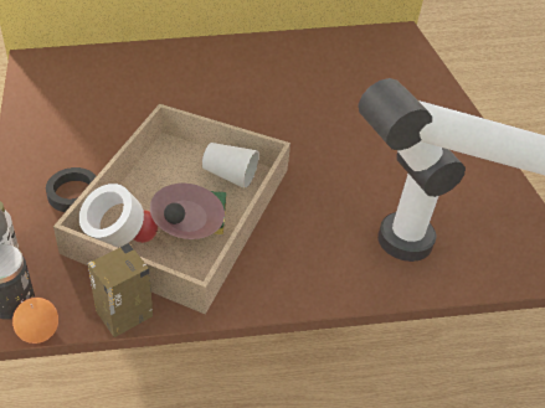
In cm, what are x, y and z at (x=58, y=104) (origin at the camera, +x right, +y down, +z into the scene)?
(-50.1, -23.3, 149.8)

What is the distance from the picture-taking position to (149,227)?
1189 millimetres

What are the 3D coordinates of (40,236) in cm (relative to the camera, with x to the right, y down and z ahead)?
(-44.0, 6.3, 121.6)

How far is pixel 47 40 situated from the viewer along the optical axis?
165.0 cm

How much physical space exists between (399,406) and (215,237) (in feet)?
2.980

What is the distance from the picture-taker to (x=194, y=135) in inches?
55.96

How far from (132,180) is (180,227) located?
0.195 m

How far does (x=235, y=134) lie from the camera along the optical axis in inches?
54.16

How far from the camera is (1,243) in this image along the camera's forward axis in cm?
106.7

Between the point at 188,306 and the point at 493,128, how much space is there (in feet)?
1.837

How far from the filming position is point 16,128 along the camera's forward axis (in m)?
1.428

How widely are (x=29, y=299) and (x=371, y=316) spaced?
1.883ft

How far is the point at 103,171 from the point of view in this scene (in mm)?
1246

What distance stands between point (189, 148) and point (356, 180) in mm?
357

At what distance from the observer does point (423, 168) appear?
110.6 centimetres

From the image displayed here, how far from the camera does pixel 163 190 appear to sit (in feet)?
4.088

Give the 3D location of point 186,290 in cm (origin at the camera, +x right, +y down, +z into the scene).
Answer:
(-14.4, 14.5, 110.7)
